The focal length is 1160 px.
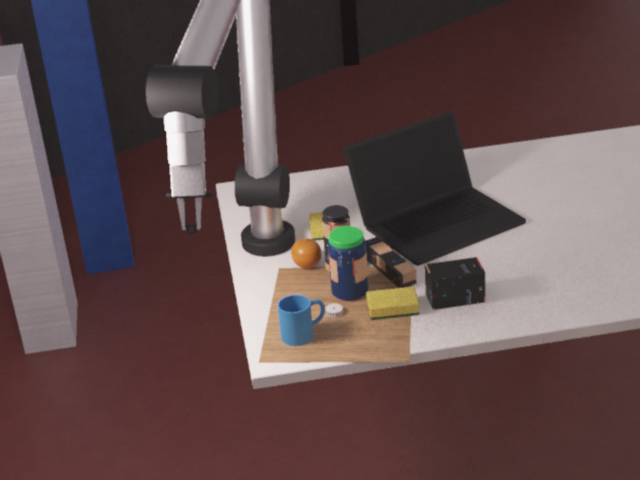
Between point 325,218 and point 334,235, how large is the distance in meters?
0.090

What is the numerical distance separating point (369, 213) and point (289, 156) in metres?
2.232

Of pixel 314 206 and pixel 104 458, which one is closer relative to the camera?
pixel 314 206

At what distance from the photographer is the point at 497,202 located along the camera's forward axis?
2.869 m

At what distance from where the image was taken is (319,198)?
2979 millimetres

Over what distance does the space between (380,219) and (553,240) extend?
0.420 meters

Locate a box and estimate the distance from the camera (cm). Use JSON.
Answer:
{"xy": [455, 283], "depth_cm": 247.6}

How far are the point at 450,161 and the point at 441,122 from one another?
0.101 meters

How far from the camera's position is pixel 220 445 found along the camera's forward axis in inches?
133.59

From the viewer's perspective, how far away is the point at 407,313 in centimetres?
248.4

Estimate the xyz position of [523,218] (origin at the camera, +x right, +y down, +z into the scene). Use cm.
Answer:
(49.0, -5.2, 279.2)

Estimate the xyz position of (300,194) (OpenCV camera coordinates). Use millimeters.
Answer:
(-51, -118, 3006)

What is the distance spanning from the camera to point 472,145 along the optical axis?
4981mm

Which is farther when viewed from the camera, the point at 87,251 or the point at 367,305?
the point at 87,251

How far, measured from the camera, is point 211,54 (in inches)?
87.41

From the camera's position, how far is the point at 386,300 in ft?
8.175

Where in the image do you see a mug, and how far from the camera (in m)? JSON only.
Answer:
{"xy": [297, 319], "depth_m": 2.389}

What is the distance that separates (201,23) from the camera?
2.255m

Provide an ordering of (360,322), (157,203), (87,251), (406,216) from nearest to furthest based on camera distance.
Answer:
(360,322) < (406,216) < (87,251) < (157,203)
